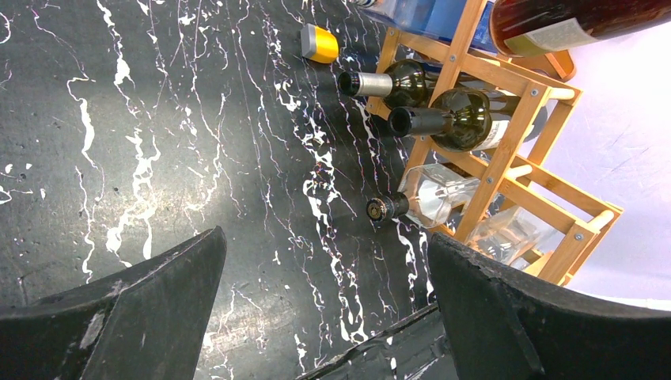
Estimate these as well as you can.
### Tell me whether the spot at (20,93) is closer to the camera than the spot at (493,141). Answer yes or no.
Yes

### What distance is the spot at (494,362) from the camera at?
3 in

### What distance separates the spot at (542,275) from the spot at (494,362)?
13 in

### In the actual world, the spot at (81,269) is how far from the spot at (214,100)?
8 in

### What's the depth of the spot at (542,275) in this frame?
15 in

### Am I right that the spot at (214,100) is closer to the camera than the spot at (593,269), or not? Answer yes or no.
Yes

